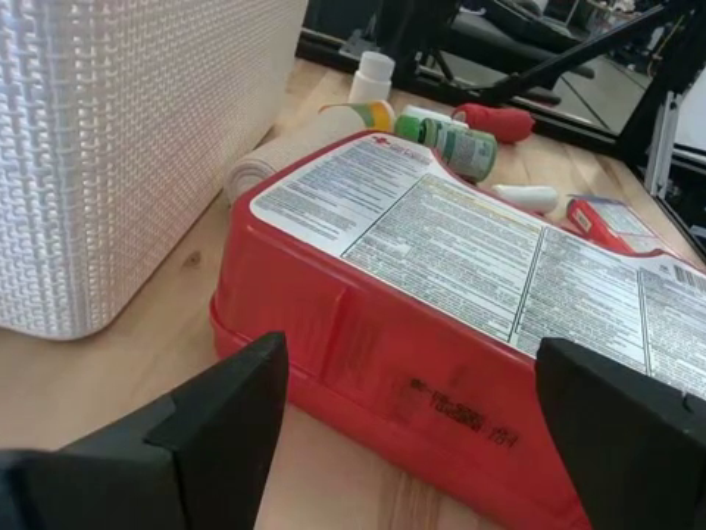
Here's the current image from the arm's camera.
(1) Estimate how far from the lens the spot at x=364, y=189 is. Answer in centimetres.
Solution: In camera coordinates, the spot at x=364, y=189 has a depth of 22.7 cm.
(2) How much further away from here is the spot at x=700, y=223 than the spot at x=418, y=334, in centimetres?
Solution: With the spot at x=418, y=334 set to zero depth, the spot at x=700, y=223 sits at 54.6 cm.
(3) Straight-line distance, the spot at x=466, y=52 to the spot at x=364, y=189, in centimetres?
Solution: The spot at x=364, y=189 lies at a distance from the spot at x=466, y=52 of about 70.5 cm.
